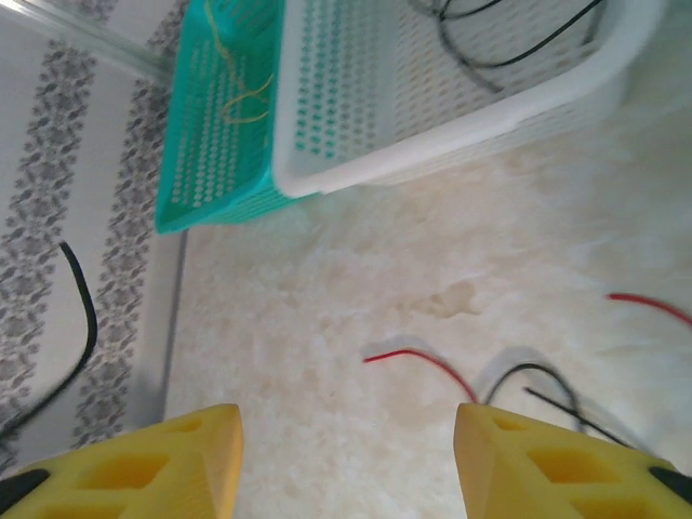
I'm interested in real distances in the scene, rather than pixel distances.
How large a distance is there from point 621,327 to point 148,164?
2.507 feet

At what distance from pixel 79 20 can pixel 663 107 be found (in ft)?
2.664

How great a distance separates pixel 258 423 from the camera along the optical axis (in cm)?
47.9

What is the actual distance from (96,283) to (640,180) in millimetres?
729

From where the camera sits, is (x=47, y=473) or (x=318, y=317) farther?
(x=318, y=317)

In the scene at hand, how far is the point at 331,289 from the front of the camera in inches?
16.91

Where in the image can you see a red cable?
[427,362]

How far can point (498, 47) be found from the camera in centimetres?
32.7

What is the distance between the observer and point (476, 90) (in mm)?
337

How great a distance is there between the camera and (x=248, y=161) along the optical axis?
23.38 inches

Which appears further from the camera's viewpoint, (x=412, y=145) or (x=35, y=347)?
(x=35, y=347)

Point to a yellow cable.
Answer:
(244, 96)

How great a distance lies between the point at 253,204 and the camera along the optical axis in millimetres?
457

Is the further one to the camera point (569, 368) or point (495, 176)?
point (495, 176)

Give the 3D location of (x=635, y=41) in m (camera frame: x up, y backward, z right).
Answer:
(0.089, -0.168, 0.115)

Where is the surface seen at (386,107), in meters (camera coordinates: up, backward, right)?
(0.148, -0.402, 0.038)

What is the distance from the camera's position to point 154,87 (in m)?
0.786

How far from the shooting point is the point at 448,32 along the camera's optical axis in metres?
0.366

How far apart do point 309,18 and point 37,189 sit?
0.520 meters
